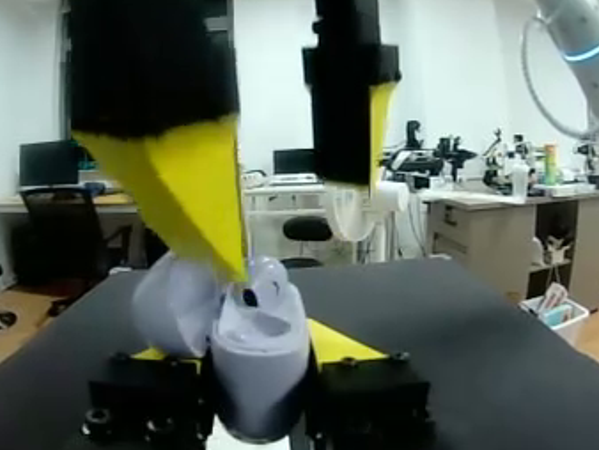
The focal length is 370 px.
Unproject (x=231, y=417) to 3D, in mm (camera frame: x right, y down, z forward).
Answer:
(-18, 57, 97)

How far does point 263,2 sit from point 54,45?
203.2 cm

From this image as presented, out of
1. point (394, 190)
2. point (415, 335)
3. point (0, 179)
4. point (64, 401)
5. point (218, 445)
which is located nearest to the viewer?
point (218, 445)

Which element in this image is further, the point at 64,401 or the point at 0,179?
the point at 0,179

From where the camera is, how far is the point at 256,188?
2344 millimetres

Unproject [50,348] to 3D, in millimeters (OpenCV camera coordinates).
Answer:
(-306, 167, 377)

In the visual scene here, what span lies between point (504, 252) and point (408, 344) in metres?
1.281

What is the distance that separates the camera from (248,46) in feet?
8.934

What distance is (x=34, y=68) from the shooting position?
2.495m

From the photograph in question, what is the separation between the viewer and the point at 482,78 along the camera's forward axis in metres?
2.634

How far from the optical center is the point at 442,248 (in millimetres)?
1697

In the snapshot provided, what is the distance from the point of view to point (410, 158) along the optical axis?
177.6cm

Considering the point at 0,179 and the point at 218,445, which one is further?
the point at 0,179

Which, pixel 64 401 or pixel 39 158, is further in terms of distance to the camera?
pixel 39 158

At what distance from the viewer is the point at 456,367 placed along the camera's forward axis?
14.03 inches

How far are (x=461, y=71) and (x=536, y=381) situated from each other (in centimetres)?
290.6

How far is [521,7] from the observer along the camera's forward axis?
8.307ft

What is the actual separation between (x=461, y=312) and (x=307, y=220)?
5.417 ft

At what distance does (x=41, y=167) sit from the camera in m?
2.364

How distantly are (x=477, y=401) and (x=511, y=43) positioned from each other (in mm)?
3317

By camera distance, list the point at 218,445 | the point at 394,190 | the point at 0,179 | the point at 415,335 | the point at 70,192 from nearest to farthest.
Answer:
the point at 218,445
the point at 415,335
the point at 394,190
the point at 70,192
the point at 0,179

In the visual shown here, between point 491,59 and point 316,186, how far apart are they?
190.1 cm

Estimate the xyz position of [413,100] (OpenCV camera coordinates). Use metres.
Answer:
(0.931, -0.968, 2.762)
